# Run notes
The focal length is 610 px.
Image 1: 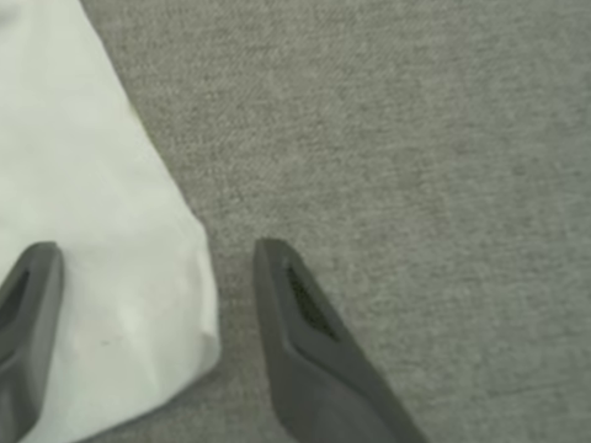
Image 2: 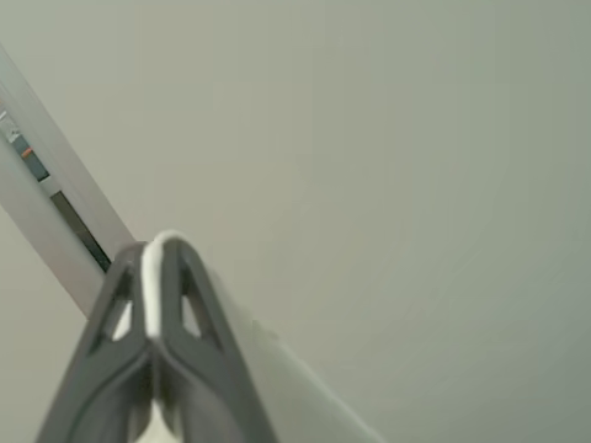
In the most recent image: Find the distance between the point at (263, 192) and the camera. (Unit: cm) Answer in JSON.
{"value_cm": 55.2}
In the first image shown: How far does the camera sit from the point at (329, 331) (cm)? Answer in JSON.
{"value_cm": 9.1}
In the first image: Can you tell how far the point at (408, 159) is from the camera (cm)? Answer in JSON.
{"value_cm": 11.8}
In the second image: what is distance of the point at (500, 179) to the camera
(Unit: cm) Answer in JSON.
{"value_cm": 58.7}
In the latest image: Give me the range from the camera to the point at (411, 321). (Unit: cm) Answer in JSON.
{"value_cm": 60.5}
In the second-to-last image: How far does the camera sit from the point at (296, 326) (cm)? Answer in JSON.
{"value_cm": 9.0}
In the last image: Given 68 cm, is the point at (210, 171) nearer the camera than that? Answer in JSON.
{"value": true}
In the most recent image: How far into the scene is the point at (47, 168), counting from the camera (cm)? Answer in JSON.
{"value_cm": 51.6}
